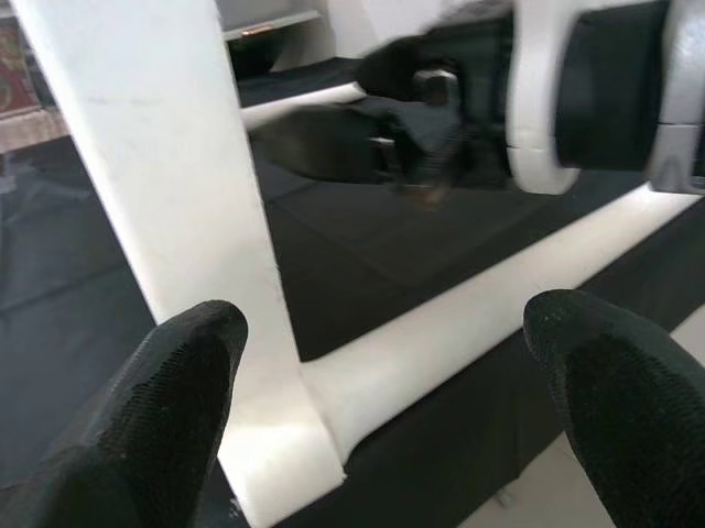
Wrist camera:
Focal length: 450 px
distance camera the spot at (465, 398) Answer: 24.3 centimeters, roughly.
how far away is the spot at (294, 427) from the camera in this shot Answer: It's 19.1 centimeters away.
How far is the spot at (465, 398) from the spot at (410, 458)? Answer: Roughly 4.3 centimeters.
From the spot at (588, 46), how far is the spot at (367, 415)? Answer: That's roughly 16.8 centimeters.
For this image, determine the depth of the spot at (588, 46). Answer: 13.0 centimeters.
